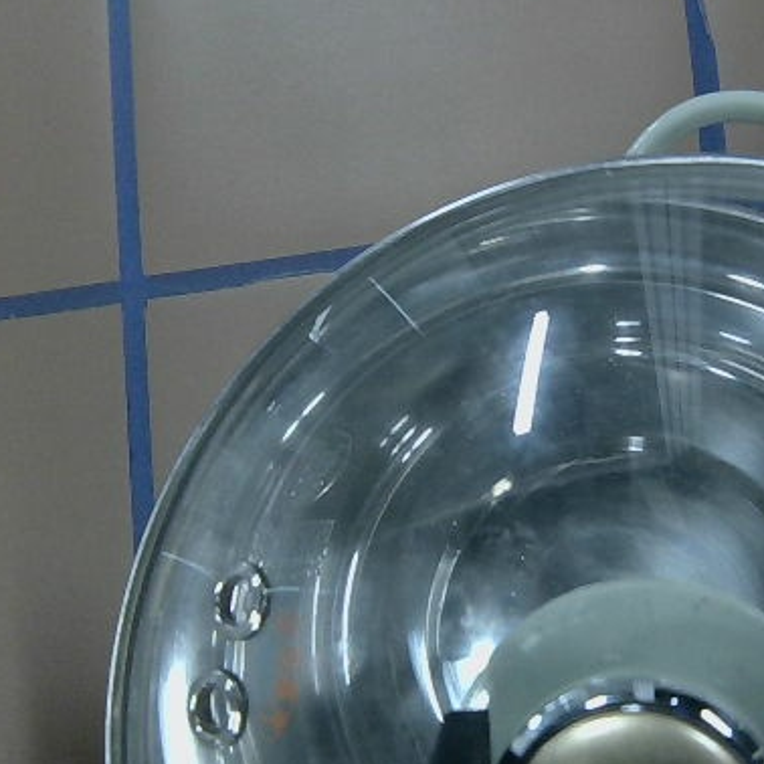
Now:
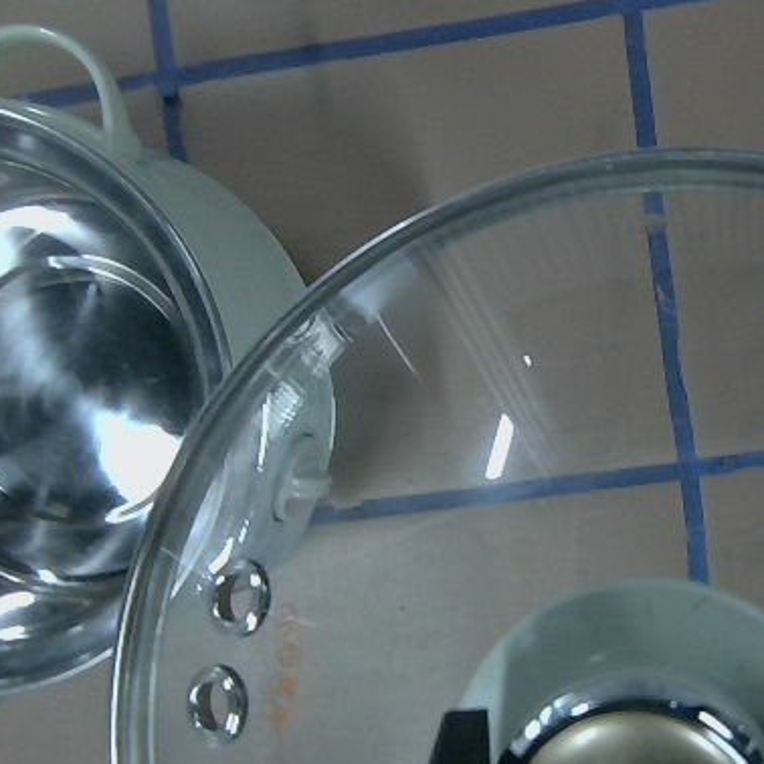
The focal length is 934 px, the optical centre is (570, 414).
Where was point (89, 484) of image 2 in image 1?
out of view
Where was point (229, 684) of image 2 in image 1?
moved
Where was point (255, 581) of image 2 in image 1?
moved
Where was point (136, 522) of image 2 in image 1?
out of view
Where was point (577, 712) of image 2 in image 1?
moved
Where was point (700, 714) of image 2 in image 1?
moved
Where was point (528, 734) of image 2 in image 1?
moved
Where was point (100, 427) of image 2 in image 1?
hidden
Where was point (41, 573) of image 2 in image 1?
out of view
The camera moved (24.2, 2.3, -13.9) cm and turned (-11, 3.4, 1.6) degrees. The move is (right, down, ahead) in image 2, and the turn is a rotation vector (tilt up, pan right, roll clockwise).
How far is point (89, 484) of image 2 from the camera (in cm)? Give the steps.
In image 1: out of view, so can't triangulate
Depth ≈ 46.0 cm
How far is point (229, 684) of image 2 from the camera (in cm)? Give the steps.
In image 1: it moved, so can't triangulate
Depth ≈ 22.8 cm
